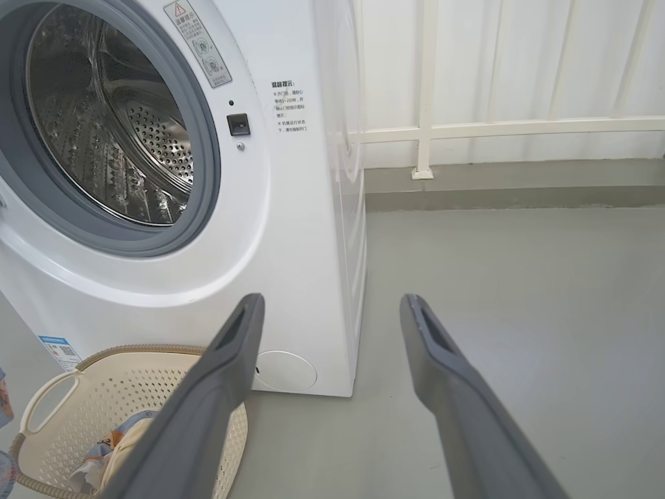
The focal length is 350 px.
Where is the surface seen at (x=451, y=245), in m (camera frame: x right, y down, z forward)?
(0.334, -0.010, 0.971)

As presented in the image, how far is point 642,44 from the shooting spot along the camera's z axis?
0.927 meters

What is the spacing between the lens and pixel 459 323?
2.379 feet

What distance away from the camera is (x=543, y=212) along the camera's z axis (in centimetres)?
107.6

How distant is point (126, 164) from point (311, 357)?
0.475 m

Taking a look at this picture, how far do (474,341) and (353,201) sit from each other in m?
0.378

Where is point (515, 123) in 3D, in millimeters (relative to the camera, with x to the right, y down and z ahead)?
(580, -399, 1088)

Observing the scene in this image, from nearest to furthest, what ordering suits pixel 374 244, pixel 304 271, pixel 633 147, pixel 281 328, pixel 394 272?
pixel 304 271, pixel 281 328, pixel 394 272, pixel 374 244, pixel 633 147

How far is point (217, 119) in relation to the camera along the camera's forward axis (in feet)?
1.186

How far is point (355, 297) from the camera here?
0.628 meters

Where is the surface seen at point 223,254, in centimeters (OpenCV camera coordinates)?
(-14.7, 0.6, 45.9)

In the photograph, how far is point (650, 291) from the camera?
2.424 feet

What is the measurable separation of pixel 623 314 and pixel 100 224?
975 millimetres

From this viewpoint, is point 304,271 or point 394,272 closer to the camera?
point 304,271

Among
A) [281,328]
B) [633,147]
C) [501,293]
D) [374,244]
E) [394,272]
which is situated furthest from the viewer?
[633,147]

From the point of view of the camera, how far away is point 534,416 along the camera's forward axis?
53.9 cm

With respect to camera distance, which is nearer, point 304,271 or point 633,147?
point 304,271

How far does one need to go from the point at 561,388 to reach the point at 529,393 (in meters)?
0.056

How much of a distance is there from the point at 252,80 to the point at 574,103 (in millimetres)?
1130

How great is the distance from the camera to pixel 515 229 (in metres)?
1.008

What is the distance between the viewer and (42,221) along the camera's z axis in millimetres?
472

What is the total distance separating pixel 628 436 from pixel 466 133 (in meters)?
0.893
